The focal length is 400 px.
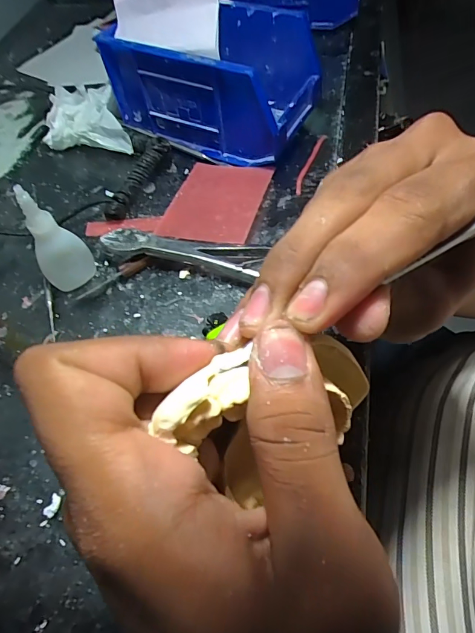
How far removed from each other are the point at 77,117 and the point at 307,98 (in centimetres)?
21.5

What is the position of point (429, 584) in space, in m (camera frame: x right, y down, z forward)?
(0.110, 0.153, 0.230)

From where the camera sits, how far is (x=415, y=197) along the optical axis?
0.382 feet

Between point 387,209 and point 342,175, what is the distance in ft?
0.069

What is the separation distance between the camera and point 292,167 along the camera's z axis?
361 mm

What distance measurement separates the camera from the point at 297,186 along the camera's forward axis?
0.347m

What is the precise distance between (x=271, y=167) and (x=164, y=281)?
0.458ft

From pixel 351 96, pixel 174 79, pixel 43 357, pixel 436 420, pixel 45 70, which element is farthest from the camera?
pixel 45 70

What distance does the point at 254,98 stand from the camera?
30.5cm

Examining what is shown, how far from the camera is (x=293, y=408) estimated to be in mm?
106

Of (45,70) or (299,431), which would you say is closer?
(299,431)

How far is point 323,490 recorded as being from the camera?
95 millimetres

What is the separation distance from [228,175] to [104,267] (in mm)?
135

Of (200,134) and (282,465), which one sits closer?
(282,465)

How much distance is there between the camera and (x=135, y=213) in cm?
34.5

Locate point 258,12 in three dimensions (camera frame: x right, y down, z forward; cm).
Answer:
(1.8, -25.6, 33.8)

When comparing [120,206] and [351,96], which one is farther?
[351,96]

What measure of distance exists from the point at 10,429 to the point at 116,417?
20.0 centimetres

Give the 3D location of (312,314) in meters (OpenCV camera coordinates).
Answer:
(0.021, -0.001, 0.115)

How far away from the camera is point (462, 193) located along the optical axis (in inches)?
4.71

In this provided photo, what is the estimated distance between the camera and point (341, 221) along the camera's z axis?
0.122 m

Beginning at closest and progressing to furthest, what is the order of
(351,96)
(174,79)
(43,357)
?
(43,357) < (174,79) < (351,96)

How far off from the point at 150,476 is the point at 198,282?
8.75 inches
